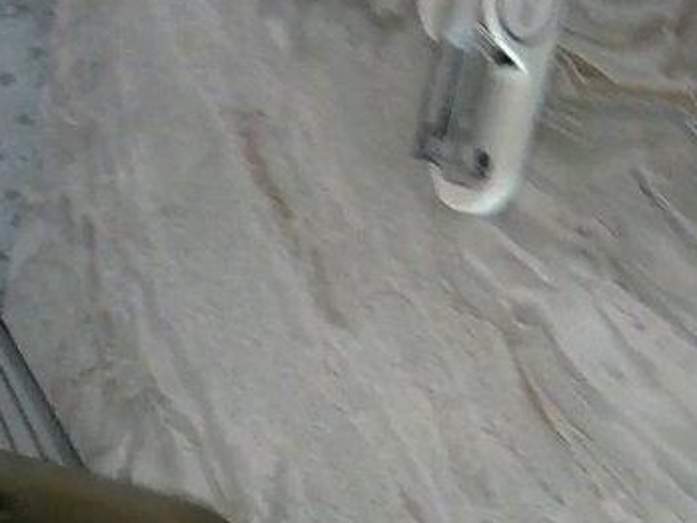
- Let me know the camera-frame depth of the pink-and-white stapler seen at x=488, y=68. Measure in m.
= 0.201
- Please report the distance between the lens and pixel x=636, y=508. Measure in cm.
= 16.5
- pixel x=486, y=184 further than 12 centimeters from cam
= yep
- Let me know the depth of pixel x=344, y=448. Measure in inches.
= 9.9
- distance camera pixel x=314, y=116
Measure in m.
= 0.286
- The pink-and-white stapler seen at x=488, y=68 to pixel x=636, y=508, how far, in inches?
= 4.5
